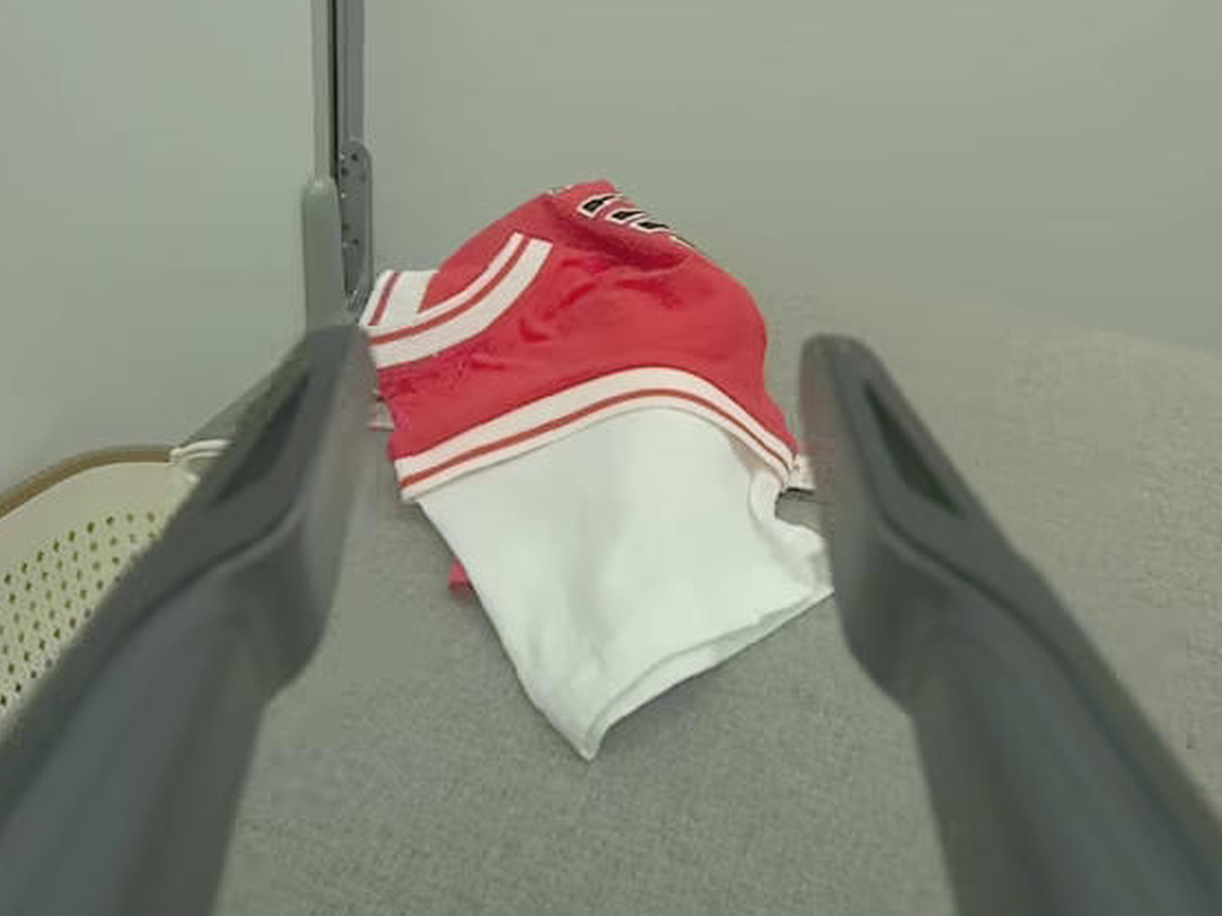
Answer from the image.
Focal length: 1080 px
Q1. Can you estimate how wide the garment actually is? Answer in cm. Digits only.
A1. 14.2

